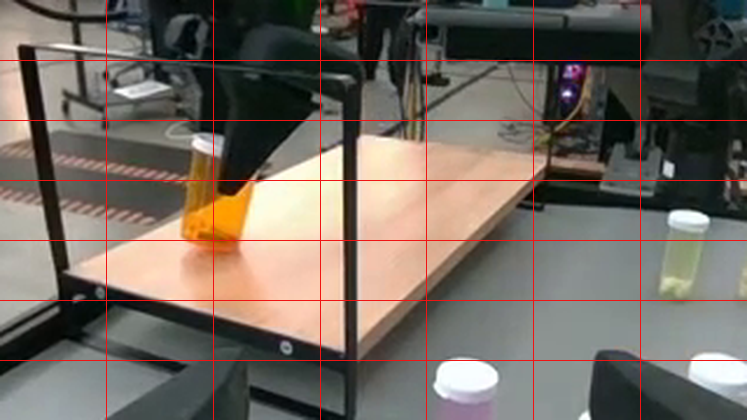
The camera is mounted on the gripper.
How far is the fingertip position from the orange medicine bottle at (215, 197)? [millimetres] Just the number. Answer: 393
